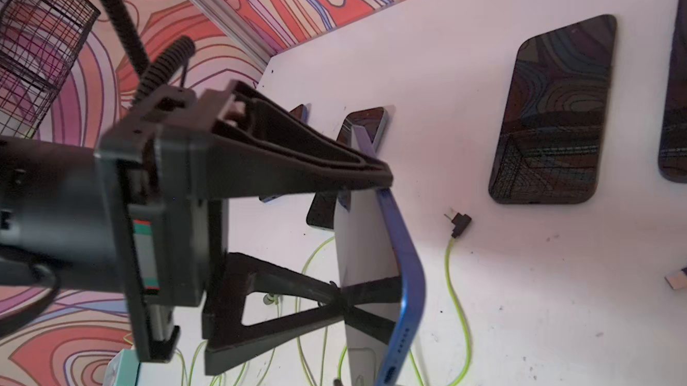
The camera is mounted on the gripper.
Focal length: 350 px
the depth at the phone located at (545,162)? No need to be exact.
About 26 centimetres from the camera.
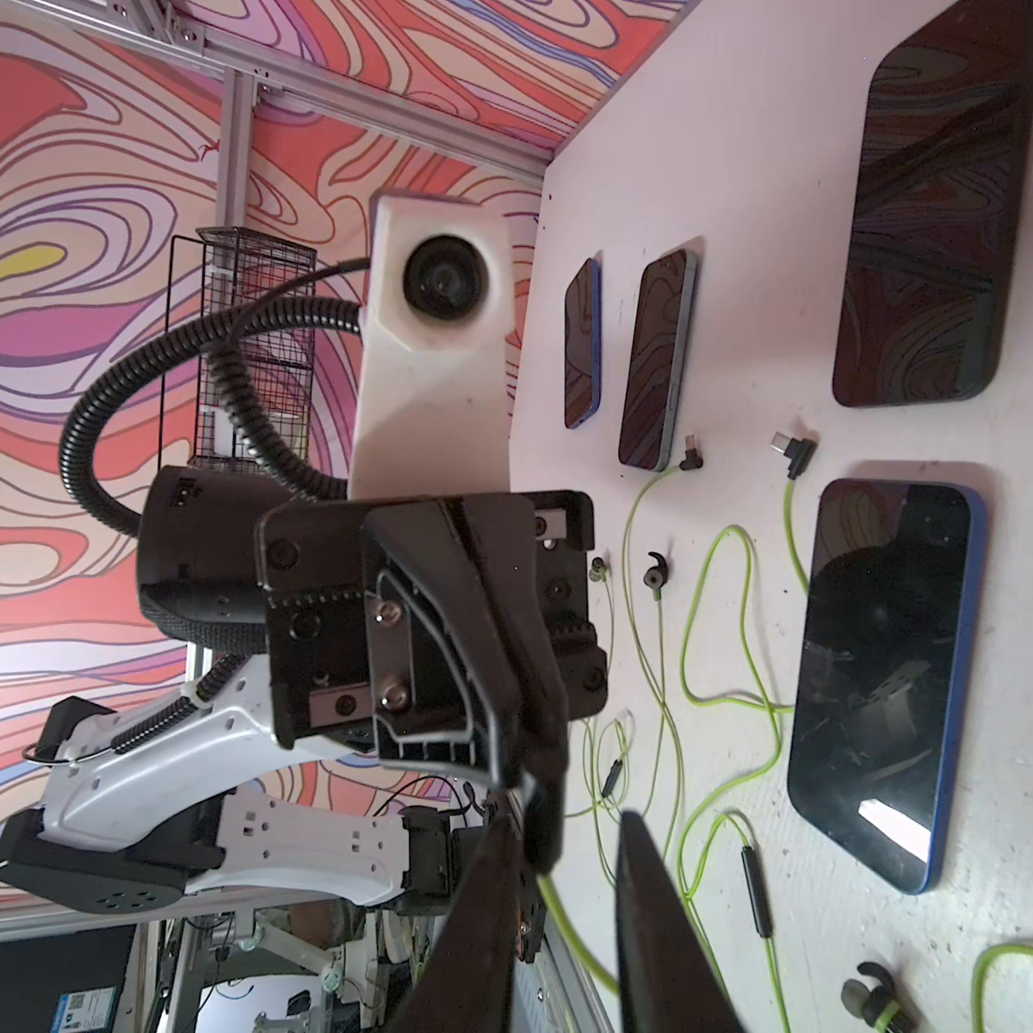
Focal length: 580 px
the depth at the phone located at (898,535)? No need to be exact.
About 24 centimetres from the camera.
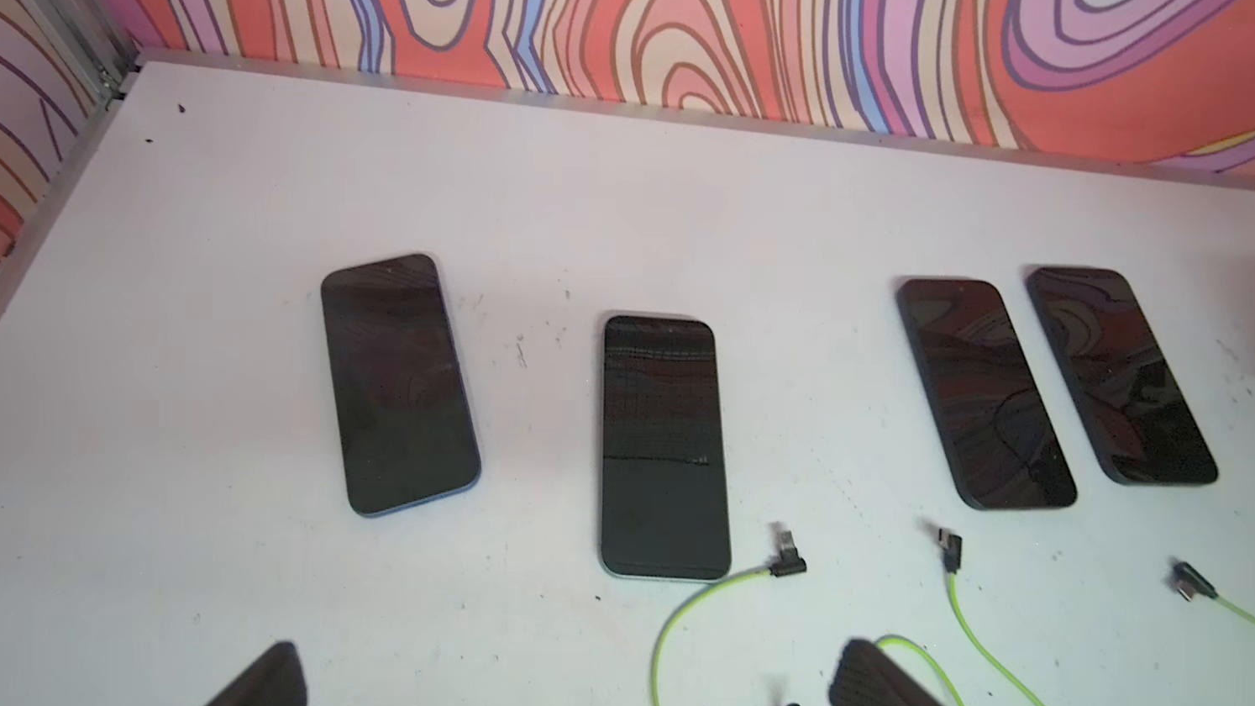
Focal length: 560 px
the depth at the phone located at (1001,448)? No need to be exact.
About 34 centimetres from the camera.
